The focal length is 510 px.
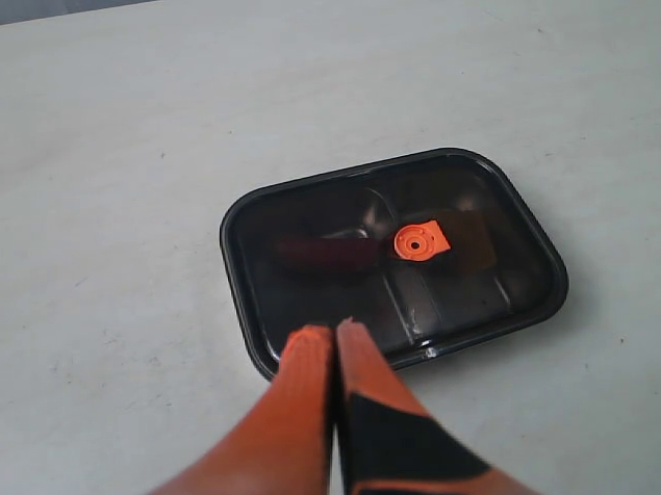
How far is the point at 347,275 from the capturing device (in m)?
0.401

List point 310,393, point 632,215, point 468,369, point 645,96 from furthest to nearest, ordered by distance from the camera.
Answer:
1. point 645,96
2. point 632,215
3. point 468,369
4. point 310,393

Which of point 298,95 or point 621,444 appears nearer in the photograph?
point 621,444

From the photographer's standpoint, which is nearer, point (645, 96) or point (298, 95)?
point (298, 95)

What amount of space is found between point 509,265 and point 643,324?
0.125 meters

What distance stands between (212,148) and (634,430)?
0.402 m

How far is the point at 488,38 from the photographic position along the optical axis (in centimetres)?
58.6

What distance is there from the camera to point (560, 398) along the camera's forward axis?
376 mm

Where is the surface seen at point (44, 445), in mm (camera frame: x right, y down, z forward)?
(-183, 126, 335)

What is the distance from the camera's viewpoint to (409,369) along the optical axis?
0.376 m

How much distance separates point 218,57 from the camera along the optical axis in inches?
21.00

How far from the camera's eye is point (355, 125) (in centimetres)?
50.0

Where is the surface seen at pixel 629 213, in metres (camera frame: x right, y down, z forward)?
(0.270, -0.031, 0.469)

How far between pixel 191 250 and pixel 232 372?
0.108 metres

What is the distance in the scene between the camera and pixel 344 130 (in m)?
0.496

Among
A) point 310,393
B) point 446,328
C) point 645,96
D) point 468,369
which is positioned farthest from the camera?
point 645,96

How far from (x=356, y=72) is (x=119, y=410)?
390mm

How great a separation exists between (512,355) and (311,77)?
333mm

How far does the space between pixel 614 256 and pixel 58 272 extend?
1.488 feet

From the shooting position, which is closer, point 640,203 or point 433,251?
point 433,251

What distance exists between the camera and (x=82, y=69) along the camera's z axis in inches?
20.01

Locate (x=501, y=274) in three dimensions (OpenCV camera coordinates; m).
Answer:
(0.129, 0.020, 0.391)

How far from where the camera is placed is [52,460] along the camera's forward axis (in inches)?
13.05
